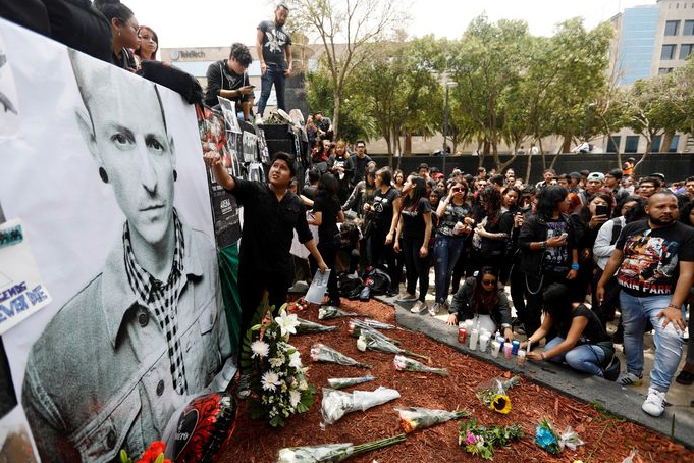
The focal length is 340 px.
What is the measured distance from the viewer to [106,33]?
80.5 inches

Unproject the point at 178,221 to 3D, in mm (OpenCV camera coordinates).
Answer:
(-1311, -76, 2664)

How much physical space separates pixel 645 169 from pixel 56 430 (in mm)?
34083

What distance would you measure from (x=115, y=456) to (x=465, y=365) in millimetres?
3235

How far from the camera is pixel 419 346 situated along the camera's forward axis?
13.6 ft

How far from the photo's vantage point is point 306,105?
46.7 feet

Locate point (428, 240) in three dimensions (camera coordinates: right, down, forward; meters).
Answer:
(1.22, 0.13, 5.10)

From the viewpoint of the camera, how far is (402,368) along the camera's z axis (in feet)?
11.8

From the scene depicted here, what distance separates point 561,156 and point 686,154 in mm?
9163

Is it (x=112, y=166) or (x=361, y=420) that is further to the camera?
(x=361, y=420)

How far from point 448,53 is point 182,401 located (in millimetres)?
26373

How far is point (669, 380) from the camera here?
3093 millimetres

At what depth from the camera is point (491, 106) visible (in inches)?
936

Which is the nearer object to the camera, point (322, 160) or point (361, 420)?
point (361, 420)

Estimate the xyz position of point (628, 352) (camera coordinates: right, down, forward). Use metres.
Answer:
(3.05, 1.31, 3.66)

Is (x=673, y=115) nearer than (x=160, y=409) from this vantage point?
No

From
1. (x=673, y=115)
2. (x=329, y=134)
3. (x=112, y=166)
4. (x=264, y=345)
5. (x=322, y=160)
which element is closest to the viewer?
(x=112, y=166)

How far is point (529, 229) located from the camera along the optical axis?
4.40 meters

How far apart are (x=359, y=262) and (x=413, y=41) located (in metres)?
23.1

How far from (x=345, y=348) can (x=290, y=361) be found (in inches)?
55.1

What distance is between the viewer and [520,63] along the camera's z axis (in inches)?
835

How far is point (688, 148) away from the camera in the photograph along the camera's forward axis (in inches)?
1589

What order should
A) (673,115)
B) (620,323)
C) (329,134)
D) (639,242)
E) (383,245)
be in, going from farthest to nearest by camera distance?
(673,115), (329,134), (383,245), (620,323), (639,242)
